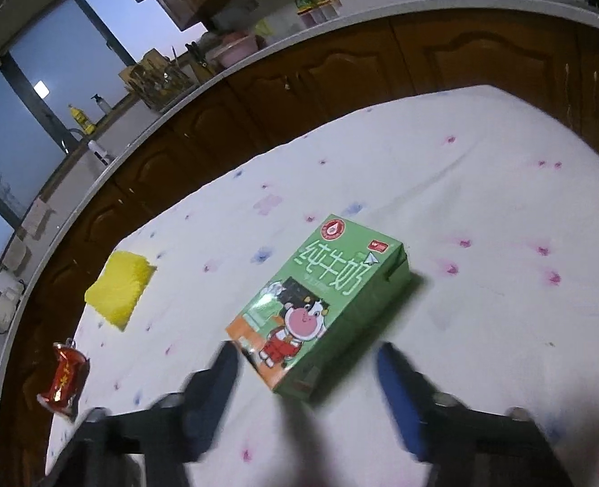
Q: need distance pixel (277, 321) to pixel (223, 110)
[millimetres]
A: About 1316 millimetres.
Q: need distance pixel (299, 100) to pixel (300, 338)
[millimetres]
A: About 1032 millimetres.
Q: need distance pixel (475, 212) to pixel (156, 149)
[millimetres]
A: About 1260 millimetres.
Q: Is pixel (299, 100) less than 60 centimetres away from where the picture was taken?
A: No.
